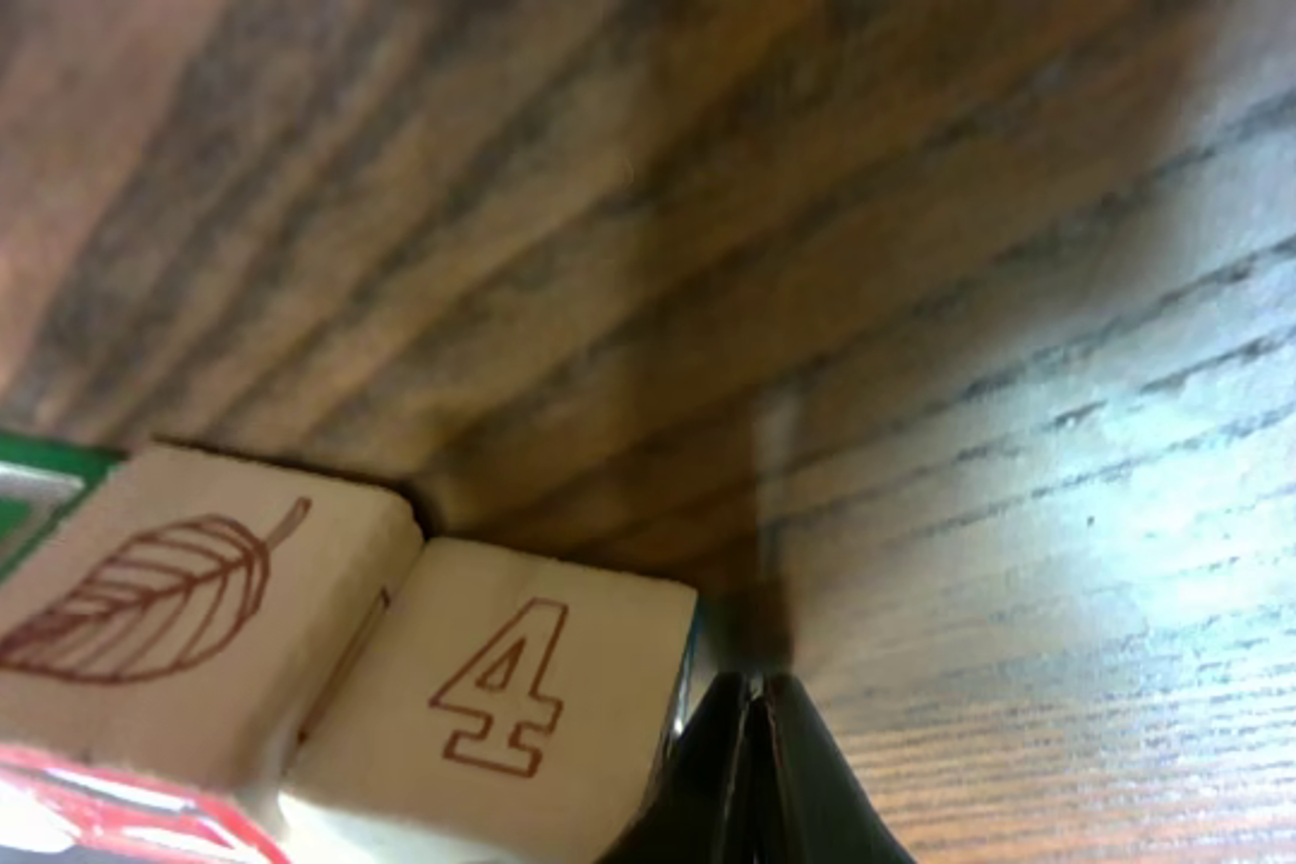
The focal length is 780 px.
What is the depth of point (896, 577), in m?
0.081
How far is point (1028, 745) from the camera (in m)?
0.101
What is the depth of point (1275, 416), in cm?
6.1
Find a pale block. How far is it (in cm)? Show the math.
Location: (481, 752)
Edge pixels: (338, 690), (656, 753)
Size in the image = √((656 - 338)² + (753 - 690)²) = 324 px
Actual size ≈ 3.1 cm
Depth = focal length × actual size / size in the image = 780 × 3.1 / 324 = 7.5 cm
